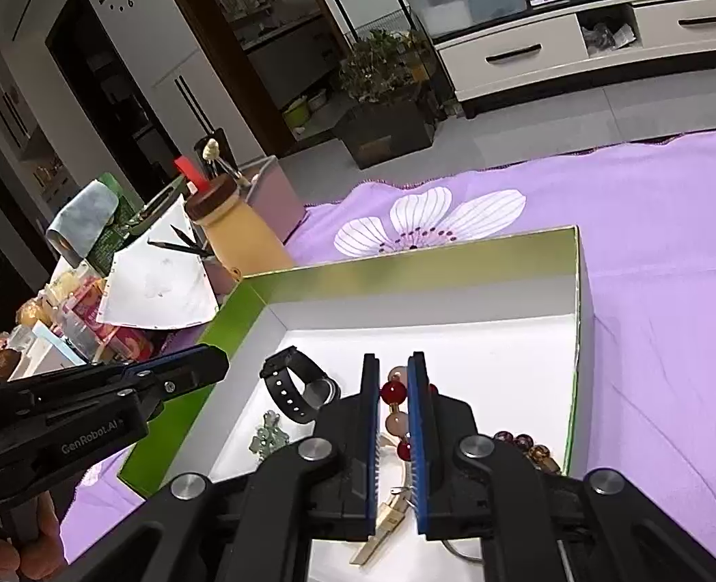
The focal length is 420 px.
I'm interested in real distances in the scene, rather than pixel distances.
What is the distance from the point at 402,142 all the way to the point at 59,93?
10.737 feet

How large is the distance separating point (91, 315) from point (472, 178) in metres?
0.498

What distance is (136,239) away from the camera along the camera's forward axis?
60.2 cm

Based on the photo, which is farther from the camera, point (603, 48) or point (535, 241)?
point (603, 48)

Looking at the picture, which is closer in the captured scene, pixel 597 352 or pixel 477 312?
pixel 597 352

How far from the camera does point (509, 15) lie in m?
1.311

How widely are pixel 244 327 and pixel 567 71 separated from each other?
64.17 inches

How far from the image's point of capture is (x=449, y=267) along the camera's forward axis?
0.856ft

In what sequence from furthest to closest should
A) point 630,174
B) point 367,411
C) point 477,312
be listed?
point 630,174, point 477,312, point 367,411

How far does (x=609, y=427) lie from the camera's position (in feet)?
0.619

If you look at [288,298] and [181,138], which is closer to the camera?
[288,298]

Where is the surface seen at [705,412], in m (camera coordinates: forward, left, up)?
(0.158, -0.180, -0.069)

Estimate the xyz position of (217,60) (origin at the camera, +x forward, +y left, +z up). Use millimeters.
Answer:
(2289, 932, 1438)

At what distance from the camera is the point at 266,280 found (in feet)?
1.146

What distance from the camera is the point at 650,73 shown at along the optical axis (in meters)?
1.214

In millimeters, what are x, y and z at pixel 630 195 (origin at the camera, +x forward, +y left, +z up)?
(298, -232, 78)

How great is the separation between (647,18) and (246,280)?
1693 millimetres

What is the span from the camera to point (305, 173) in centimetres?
223.7

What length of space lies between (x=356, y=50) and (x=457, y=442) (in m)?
2.021

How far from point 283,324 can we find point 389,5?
6.269ft

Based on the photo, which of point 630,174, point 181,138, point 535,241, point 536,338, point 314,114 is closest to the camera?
point 535,241

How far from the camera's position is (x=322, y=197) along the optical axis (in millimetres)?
1848

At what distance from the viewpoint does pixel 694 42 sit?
101.0 centimetres
